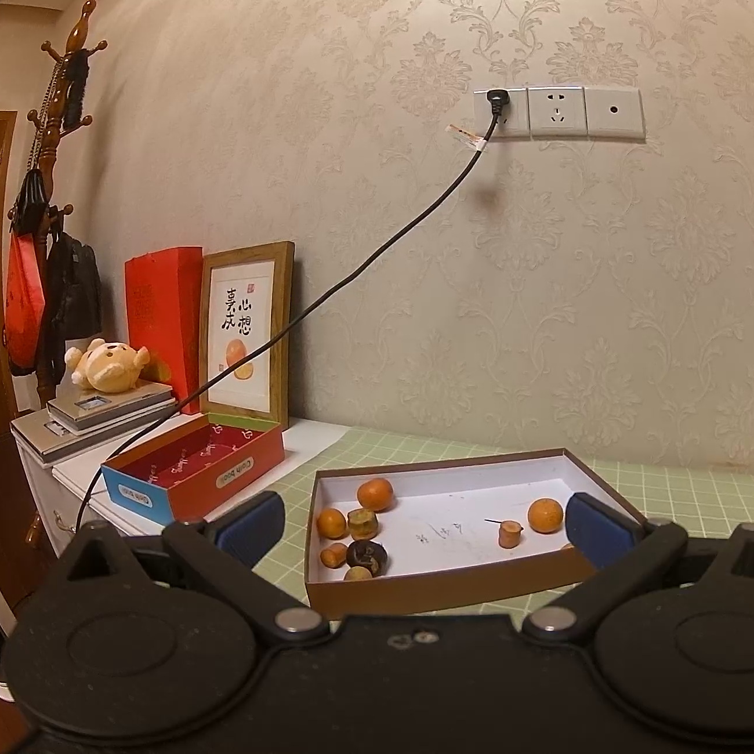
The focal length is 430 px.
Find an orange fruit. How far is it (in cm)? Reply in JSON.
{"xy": [546, 514], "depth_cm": 44.0}
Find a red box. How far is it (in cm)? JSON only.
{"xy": [162, 281], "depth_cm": 78.7}
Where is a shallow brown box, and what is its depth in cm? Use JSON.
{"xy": [436, 535], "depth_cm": 44.9}
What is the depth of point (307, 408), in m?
0.833
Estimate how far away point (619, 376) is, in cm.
60.0
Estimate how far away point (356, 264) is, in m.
0.717
